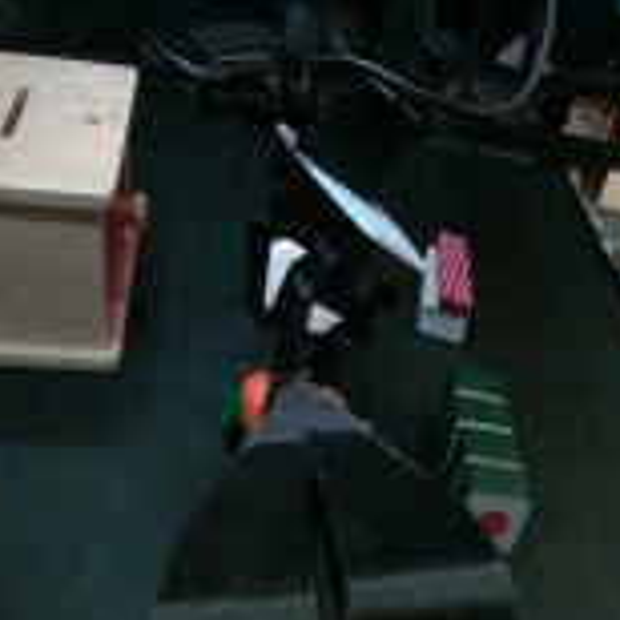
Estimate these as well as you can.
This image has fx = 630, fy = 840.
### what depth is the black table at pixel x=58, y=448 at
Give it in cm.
39.7 cm.

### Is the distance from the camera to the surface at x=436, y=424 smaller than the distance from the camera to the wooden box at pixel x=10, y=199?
Nope.

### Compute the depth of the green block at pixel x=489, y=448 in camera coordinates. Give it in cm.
39.7 cm.

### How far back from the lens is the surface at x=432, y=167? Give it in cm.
69.4 cm.

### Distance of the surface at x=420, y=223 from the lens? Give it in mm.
623 mm.

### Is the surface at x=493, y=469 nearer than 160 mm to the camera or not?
Nope.

